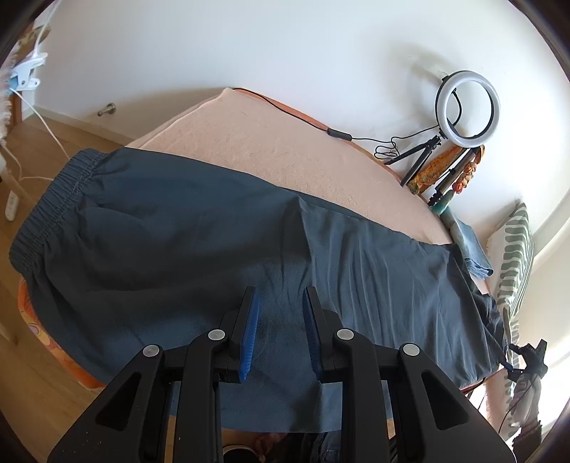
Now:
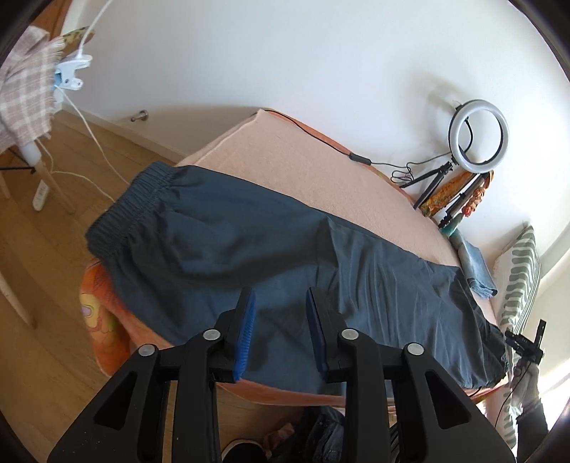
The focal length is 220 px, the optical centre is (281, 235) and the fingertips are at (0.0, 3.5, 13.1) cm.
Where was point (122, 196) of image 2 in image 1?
[42, 196]
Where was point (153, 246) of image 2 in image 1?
[72, 252]
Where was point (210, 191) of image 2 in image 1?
[141, 176]
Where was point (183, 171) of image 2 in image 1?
[111, 155]
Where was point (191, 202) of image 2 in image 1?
[117, 192]
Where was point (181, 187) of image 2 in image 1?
[105, 176]
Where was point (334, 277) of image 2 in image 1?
[305, 273]
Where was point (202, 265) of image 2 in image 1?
[129, 271]
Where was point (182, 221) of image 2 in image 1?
[105, 218]
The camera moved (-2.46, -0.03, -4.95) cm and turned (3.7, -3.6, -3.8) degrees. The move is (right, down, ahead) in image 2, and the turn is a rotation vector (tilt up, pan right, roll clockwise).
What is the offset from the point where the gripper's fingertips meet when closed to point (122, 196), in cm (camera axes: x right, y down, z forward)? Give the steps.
In image 1: (42, 196)
Lens distortion: too large to triangulate
Estimated depth ~ 13.5 cm
Right of the camera ~ -12.3 cm
Down from the camera ~ -3.1 cm
From the fingertips = (right, down, depth) - fingertips = (-12.3, -3.1, 13.5) - (0.0, 3.5, 13.1) = (-12.3, -6.6, 0.4) cm
Would the fingertips close on that exact spot? no
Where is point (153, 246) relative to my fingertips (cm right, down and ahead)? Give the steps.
In image 1: (72, 252)
Lens distortion: too large to triangulate
Estimated depth ~ 14.0 cm
Right of the camera ~ -9.3 cm
Down from the camera ~ 0.8 cm
From the fingertips = (right, down, depth) - fingertips = (-9.3, 0.8, 14.0) - (0.0, 3.5, 13.1) = (-9.3, -2.7, 0.9) cm
Would the fingertips close on that exact spot? no
